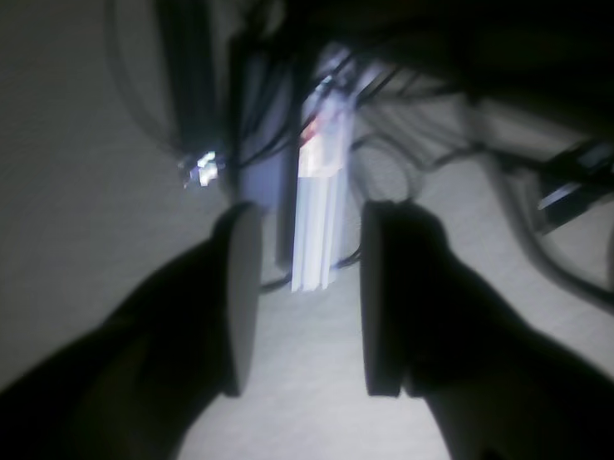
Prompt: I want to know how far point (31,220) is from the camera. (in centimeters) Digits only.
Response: 67.2

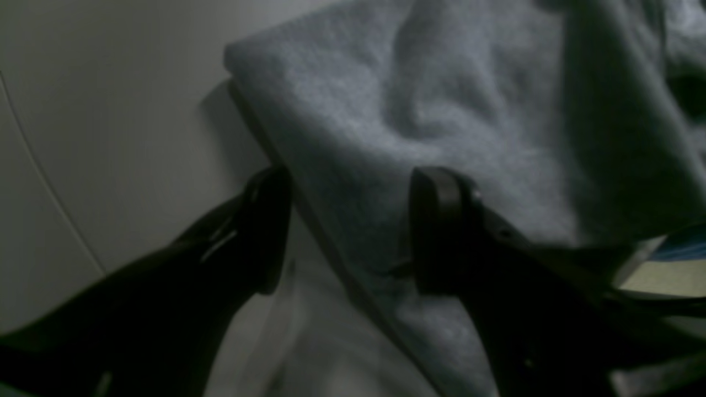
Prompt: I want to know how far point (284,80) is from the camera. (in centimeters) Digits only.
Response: 12.8

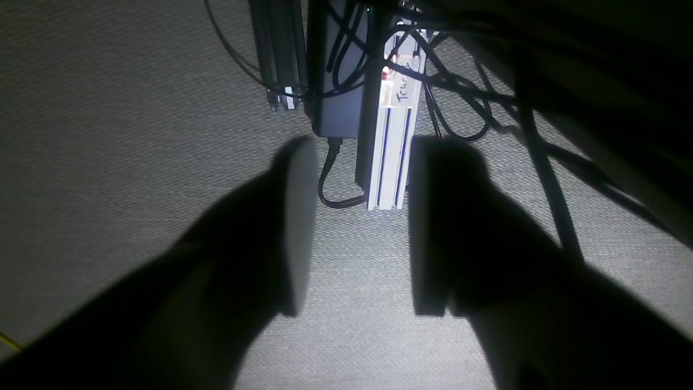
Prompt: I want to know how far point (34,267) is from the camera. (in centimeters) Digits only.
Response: 86.0

